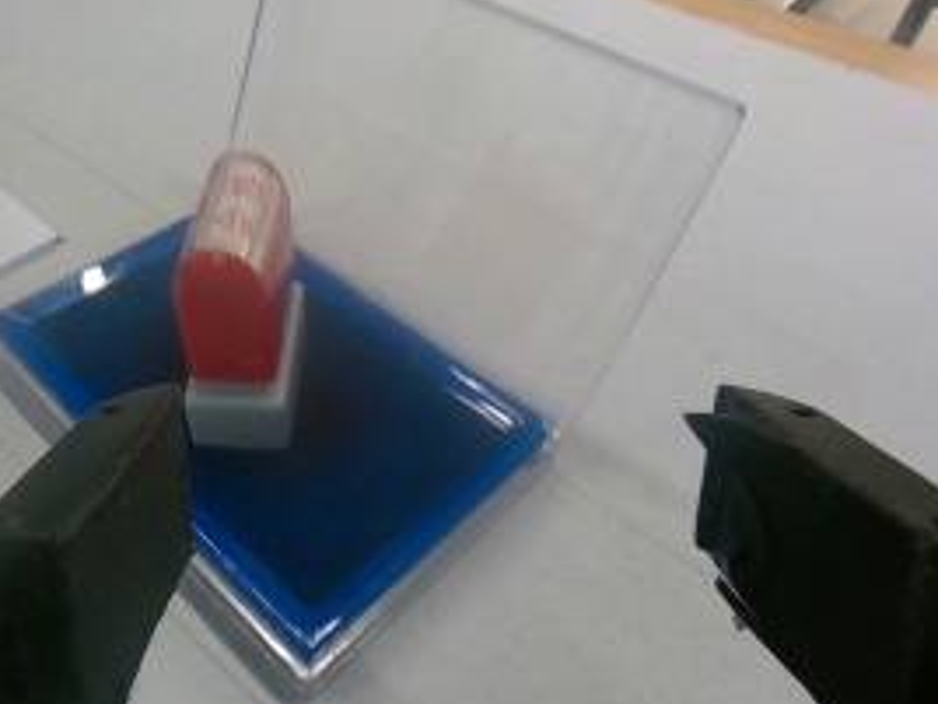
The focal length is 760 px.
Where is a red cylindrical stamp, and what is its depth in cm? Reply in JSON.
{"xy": [236, 264], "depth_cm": 14.8}
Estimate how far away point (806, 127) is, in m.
0.322
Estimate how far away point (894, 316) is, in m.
0.245
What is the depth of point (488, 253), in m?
0.211
